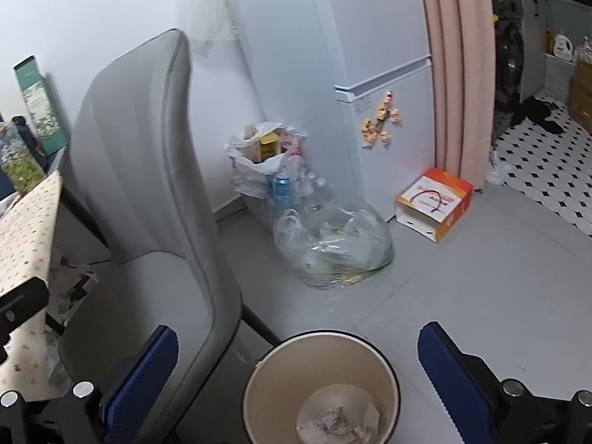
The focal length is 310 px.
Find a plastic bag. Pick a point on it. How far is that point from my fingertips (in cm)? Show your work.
Where the fingertips would meet: at (298, 322), depth: about 12.9 cm
Plastic bag: at (333, 248), depth: about 92.2 cm
Ahead = object depth - fingertip depth = 92.2 - 12.9 = 79.3 cm
Right of the fingertips: about 11.4 cm
Down from the fingertips: about -0.5 cm
Distance = sqrt(ahead^2 + right^2 + down^2) = sqrt(79.3^2 + 11.4^2 + (-0.5)^2) = 80.1 cm
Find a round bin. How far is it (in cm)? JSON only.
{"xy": [309, 362], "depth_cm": 54.2}
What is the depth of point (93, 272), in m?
1.03
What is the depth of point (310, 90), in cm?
86.6
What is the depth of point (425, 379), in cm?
73.5
